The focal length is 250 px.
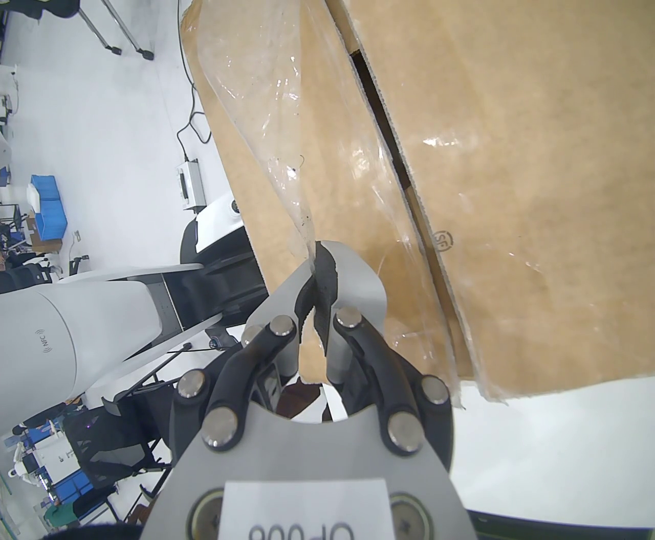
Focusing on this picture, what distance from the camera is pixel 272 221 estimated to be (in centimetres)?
17.4

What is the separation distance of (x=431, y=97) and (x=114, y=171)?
236.0cm

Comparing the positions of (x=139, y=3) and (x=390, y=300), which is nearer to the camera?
(x=390, y=300)

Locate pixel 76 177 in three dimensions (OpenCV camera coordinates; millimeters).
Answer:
(-2205, -756, 2113)

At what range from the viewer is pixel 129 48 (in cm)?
143.5

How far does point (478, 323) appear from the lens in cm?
10.9

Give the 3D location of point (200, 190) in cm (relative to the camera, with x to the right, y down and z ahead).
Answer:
(-64.4, -37.6, 133.1)

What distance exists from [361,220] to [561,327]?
0.332 feet

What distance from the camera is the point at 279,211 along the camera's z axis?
0.168 metres

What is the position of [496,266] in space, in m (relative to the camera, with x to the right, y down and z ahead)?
(0.077, 0.003, 0.102)

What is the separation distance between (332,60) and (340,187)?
0.216 ft

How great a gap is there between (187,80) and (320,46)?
1572 mm

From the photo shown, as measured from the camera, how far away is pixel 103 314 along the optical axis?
0.454m

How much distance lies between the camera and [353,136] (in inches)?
5.06

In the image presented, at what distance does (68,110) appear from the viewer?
1984 millimetres

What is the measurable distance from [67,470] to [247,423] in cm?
473.5

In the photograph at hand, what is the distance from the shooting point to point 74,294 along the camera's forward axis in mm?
427

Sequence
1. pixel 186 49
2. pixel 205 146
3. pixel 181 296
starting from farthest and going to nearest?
pixel 205 146, pixel 181 296, pixel 186 49

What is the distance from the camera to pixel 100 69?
5.349ft

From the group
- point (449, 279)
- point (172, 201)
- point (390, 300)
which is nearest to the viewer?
point (449, 279)

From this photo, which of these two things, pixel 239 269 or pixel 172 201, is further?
pixel 172 201

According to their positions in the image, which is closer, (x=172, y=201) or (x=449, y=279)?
(x=449, y=279)

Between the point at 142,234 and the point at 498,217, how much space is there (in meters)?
2.130
